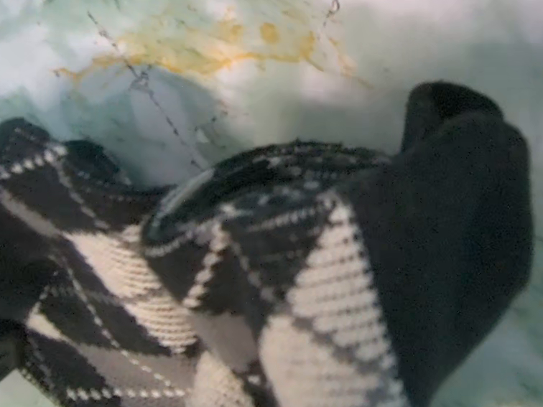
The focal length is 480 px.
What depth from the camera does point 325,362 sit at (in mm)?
69

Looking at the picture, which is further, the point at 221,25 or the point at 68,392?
the point at 68,392

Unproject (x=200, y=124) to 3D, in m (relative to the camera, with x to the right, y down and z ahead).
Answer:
(-0.017, -0.020, 0.127)

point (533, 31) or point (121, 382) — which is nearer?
point (533, 31)

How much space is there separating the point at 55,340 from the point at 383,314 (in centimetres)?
10.6

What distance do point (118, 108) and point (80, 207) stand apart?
3.8 centimetres

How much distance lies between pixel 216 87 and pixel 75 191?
0.04m

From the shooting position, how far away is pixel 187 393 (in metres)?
0.13

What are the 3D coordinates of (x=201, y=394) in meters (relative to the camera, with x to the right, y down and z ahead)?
(-0.014, 0.038, 0.113)

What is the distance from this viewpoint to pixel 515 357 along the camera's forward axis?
0.11 metres

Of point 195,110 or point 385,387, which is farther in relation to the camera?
point 195,110

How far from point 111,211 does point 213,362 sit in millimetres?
38

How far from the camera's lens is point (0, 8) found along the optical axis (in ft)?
0.47

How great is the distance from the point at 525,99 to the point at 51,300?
0.12 meters

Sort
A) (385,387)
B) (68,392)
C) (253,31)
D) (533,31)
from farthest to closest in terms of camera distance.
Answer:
(68,392) → (253,31) → (533,31) → (385,387)

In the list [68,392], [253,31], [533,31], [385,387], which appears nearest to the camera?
[385,387]

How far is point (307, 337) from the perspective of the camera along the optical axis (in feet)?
0.23

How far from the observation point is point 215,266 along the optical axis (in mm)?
81

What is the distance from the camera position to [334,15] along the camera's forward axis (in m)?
0.11

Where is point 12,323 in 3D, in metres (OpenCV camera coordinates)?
(-0.069, 0.029, 0.146)

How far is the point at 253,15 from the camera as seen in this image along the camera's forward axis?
11.6 centimetres

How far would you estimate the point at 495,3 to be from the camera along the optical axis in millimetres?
96

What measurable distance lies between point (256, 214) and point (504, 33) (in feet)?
0.23
